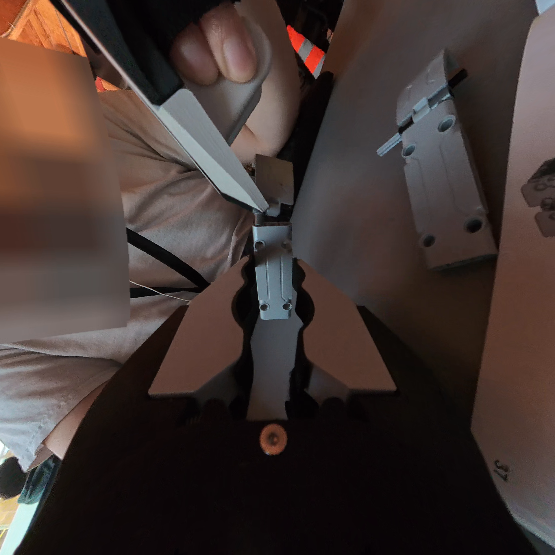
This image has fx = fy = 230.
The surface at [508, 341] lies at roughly 3 inches from the camera.
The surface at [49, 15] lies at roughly 129 inches from the camera.
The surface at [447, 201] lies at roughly 4 inches from the camera.
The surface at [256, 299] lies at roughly 10 inches from the camera.
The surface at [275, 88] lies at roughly 11 inches from the camera.
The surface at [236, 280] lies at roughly 4 inches from the camera.
